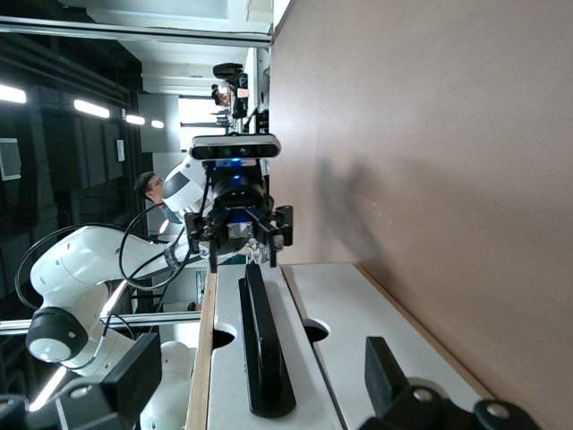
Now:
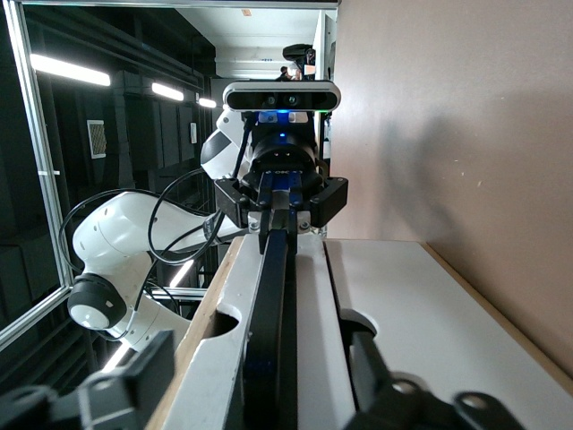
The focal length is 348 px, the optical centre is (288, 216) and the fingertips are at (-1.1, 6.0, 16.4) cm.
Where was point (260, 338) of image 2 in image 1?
[268, 340]
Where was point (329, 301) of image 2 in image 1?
[294, 314]
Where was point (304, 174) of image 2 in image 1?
[257, 208]
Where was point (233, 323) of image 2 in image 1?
[228, 337]
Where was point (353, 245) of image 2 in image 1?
[302, 269]
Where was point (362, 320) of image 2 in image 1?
[317, 325]
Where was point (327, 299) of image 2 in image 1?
[293, 312]
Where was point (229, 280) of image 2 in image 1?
[218, 305]
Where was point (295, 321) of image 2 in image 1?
[274, 329]
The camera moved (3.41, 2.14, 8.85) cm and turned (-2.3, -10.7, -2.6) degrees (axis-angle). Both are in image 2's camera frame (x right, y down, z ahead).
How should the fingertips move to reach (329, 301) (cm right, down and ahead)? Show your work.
Same point in image 1: (294, 314)
Lens distortion: small
With the camera's turn undone = (294, 314) rotated by (2.3, 10.7, 2.6) degrees = (355, 302)
Shift in x = 355 − 329 = 26 px
Pixels from centre = 355 − 288 = 67 px
Depth = (focal length × move right − pixels from centre × move ahead) ÷ shift = (348 × 3.41 − 67 × 8.85) ÷ 26 = (1186.68 − 592.95) ÷ 26 = 593.73 ÷ 26 = 22.8 cm
Right of the camera = (x − centre x) × depth ÷ focal length = (329 − 288) × 22.8 ÷ 348 = 2.7 cm
Down from the camera = (y − centre y) × depth ÷ focal length = (301 − 216) × 22.8 ÷ 348 = 5.6 cm
From the fingertips = (right, down, depth) − fingertips = (2.7, 5.6, 22.8) − (-1.1, 6.0, 16.4) = (3.8, -0.4, 6.4) cm
If I closed now, would that point be between the fingertips? no
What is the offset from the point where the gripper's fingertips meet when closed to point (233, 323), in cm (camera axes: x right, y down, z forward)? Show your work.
Same point in image 1: (228, 337)
Lens distortion: small
With the camera's turn undone = (228, 337) rotated by (2.3, 10.7, 2.6) degrees = (289, 318)
Shift in x = 289 − 233 = 56 px
Pixels from centre = 289 − 288 = 1 px
Depth = (focal length × move right − pixels from centre × move ahead) ÷ shift = (348 × 3.41 − 1 × 8.85) ÷ 56 = (1186.68 − 8.85) ÷ 56 = 1177.83 ÷ 56 = 21.0 cm
Right of the camera = (x − centre x) × depth ÷ focal length = (233 − 288) × 21.0 ÷ 348 = -3.3 cm
Down from the camera = (y − centre y) × depth ÷ focal length = (323 − 216) × 21.0 ÷ 348 = 6.5 cm
From the fingertips = (right, down, depth) − fingertips = (-3.3, 6.5, 21.0) − (-1.1, 6.0, 16.4) = (-2.2, 0.5, 4.6) cm
If I closed now, would that point be between the fingertips? no
